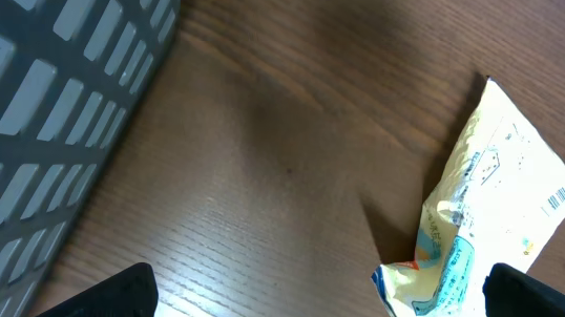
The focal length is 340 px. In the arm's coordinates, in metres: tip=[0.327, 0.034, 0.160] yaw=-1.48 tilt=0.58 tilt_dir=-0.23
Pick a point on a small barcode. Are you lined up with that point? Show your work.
Small barcode: at (557, 198)
Spot straight below the gripper: (272, 226)
Offset right in the image ~ 0.219 m
Offset up in the image ~ 0.022 m
Image right, in the arm's axes = (cos(yaw), sin(yaw)) = (cos(-1.48), sin(-1.48)) = (0.091, -0.996)
Image up, in the arm's axes = (-sin(yaw), cos(yaw)) = (0.996, 0.091)
Move = offset right * image right + offset up * image up = 0.219 * (0.091, -0.996) + 0.022 * (0.996, 0.091) = (0.042, -0.216) m
Target = tip + move = (0.327, 0.034) + (0.042, -0.216) = (0.369, -0.182) m
Length of the move = sqrt(0.042**2 + (-0.216)**2) = 0.220 m
Lined up (within 0.02 m)? 0.220 >= 0.02, so no
